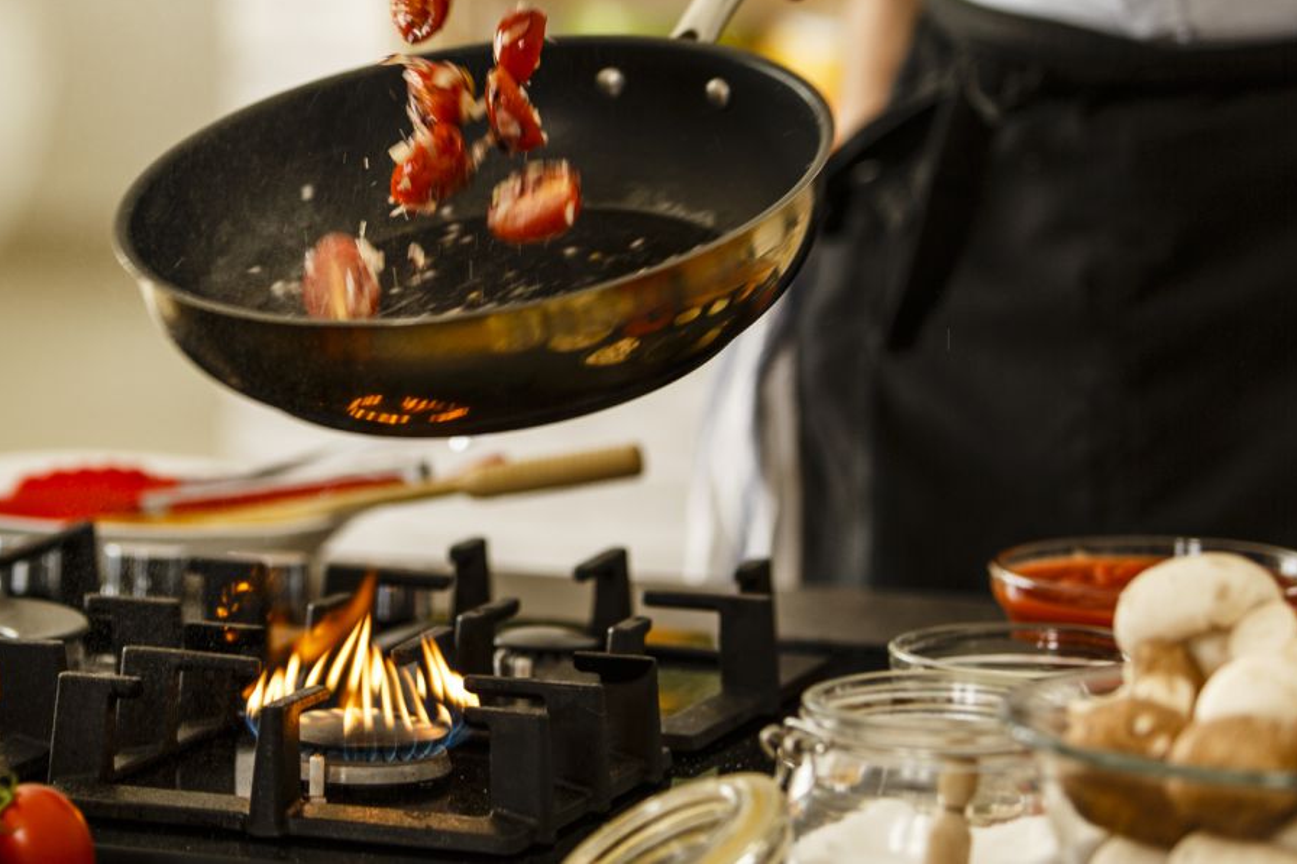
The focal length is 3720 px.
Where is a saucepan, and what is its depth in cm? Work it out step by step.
Position in the image: (481, 297)
Opposite edges: (155, 316), (827, 146)
Size in the image = sqrt((827 - 155)**2 + (316 - 146)**2) = 693 px
Actual size ~ 25.6 cm
Distance from the camera = focal length * actual size / size in the image = 3720 * 25.6 / 693 = 137.4 cm
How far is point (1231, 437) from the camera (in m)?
1.88
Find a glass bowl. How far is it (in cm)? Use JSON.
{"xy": [1122, 559], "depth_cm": 147.7}
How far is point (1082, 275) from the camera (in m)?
1.91
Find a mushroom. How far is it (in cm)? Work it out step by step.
Position in the image: (1192, 599)
Opposite edges: (1113, 621), (1276, 581)
Size in the image = sqrt((1276 - 1113)**2 + (621 - 581)**2) = 168 px
Actual size ~ 5.0 cm
Distance from the camera = focal length * actual size / size in the image = 3720 * 5.0 / 168 = 110.7 cm
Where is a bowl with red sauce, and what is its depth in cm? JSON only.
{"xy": [120, 502], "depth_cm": 171.1}
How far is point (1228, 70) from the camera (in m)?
1.83
